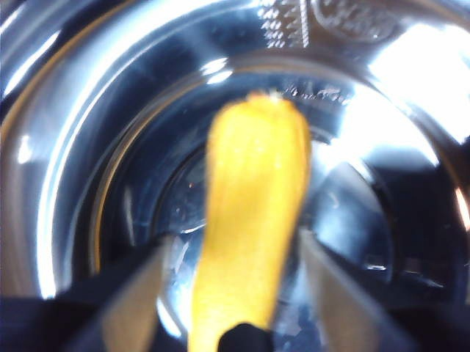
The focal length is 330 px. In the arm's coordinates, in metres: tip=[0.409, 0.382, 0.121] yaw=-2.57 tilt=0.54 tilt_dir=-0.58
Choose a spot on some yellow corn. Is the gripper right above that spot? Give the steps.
Yellow corn: at (253, 213)
Going straight down, the gripper lands at: (243, 254)
Error right in the image ≈ 0.003 m
Error up in the image ≈ 0.016 m
Image right, in the arm's axes = (cos(yaw), sin(yaw)) = (cos(-2.57), sin(-2.57)) = (-0.841, -0.541)
Image up, in the arm's axes = (-sin(yaw), cos(yaw)) = (0.541, -0.841)
Move = error right × image right + error up × image up = 0.003 × (-0.841, -0.541) + 0.016 × (0.541, -0.841) = (0.006, -0.015) m
Target = tip + move = (0.409, 0.382) + (0.006, -0.015) = (0.415, 0.367) m
Length of the move = √(0.006² + (-0.015)²) = 0.016 m
Lined up (within 0.02 m)? 0.016 < 0.02, so yes
